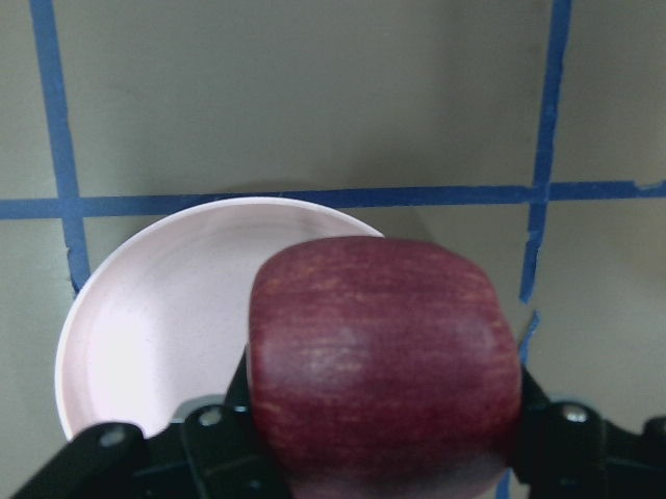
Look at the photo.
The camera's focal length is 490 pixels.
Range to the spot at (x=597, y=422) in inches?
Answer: It's roughly 4.0in from the lens.
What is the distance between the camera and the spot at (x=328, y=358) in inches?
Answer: It's 4.2in away.
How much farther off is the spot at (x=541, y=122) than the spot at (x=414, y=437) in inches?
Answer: The spot at (x=541, y=122) is farther by 5.8in.
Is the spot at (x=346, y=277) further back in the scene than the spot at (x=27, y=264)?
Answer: no
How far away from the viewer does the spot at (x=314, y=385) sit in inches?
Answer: About 4.1in.
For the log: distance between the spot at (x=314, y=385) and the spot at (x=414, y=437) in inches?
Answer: approx 1.0in
